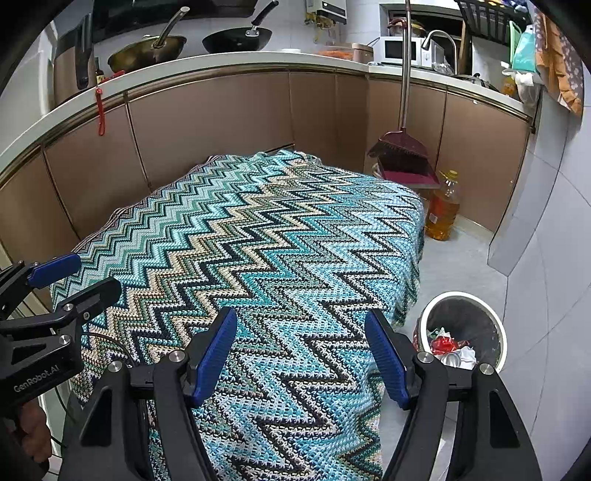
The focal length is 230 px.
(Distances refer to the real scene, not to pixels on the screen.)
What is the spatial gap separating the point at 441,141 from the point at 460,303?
0.875 m

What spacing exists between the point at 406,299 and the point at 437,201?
885 millimetres

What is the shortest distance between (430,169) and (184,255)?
1.048 m

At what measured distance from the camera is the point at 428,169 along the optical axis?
0.896 metres

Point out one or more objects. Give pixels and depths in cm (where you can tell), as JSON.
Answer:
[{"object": "white microwave", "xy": [398, 51]}, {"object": "dark red broom", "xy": [403, 144], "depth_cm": 85.0}, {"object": "trash", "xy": [453, 346], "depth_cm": 43.1}, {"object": "countertop", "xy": [259, 61], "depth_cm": 53.8}, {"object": "desk", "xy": [281, 237], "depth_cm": 31.3}, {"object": "round bin", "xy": [497, 326]}]

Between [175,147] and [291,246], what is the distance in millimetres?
506

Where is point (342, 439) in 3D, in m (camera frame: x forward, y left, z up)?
(0.147, -0.037, -0.163)

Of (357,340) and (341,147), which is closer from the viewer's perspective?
(357,340)

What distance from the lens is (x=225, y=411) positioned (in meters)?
0.149

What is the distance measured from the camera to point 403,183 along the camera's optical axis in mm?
858

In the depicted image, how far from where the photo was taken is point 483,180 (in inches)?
32.77

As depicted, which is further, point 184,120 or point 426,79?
point 426,79

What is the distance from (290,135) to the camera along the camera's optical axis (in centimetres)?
81.9

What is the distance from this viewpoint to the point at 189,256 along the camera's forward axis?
296 millimetres

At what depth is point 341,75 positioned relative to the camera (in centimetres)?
82.4

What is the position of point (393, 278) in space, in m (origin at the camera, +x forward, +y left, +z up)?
(0.249, -0.107, -0.030)

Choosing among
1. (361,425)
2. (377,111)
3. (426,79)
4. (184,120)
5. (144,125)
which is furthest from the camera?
(377,111)

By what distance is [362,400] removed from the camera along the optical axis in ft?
0.566
